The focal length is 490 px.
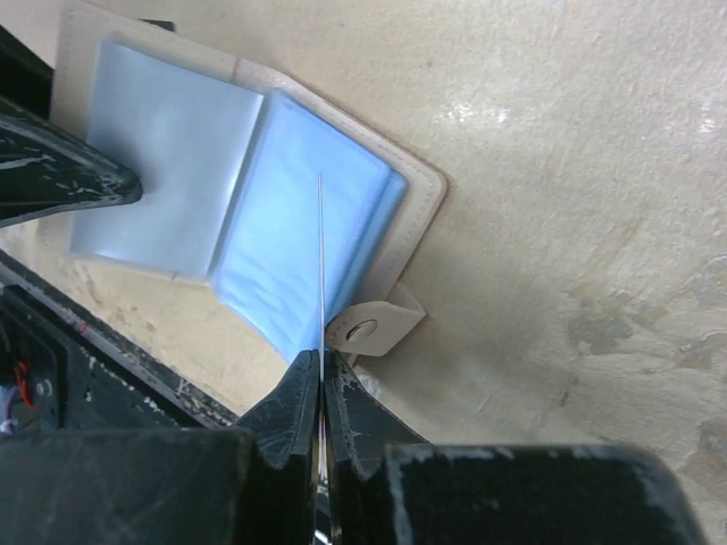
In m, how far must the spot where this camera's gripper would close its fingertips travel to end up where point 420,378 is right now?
0.045

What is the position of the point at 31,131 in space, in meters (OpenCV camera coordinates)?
(-0.107, -0.046, 0.151)

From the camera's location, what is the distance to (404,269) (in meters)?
0.174

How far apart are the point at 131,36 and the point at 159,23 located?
7.8cm

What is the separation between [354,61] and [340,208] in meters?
0.052

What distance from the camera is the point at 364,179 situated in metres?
0.165

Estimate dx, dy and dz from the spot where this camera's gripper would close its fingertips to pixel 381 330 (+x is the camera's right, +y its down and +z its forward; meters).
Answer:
(0.018, -0.009, 0.014)

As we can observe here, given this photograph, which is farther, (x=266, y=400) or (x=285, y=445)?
(x=266, y=400)

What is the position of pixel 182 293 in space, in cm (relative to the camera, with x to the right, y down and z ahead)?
(-9.8, 1.1, 25.9)

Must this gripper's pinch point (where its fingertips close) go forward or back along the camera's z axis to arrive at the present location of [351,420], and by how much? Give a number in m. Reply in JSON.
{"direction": "back", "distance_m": 0.059}

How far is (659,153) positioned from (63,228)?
21.1cm

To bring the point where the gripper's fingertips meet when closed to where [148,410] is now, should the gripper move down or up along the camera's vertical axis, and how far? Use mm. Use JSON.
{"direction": "down", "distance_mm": 57}

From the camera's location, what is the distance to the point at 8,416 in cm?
45.3

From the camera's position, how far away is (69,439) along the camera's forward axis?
32 millimetres

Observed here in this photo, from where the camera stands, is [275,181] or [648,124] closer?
[648,124]

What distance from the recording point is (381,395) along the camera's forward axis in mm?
189

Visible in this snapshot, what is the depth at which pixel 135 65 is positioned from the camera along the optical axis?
170mm

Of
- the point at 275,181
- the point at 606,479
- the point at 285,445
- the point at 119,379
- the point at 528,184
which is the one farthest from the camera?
the point at 119,379

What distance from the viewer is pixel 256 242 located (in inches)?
7.77

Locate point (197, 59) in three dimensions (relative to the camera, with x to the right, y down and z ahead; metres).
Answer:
(-0.063, -0.081, 0.184)

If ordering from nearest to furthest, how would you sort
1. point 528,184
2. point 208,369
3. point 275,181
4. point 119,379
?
point 528,184
point 275,181
point 208,369
point 119,379

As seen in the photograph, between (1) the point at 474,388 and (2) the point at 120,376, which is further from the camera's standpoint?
(2) the point at 120,376

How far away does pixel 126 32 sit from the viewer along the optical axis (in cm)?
16.7

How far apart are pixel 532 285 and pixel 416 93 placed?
0.071m

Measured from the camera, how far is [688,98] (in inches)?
4.77

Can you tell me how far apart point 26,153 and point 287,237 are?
3.66 inches

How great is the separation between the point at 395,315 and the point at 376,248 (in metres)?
0.027
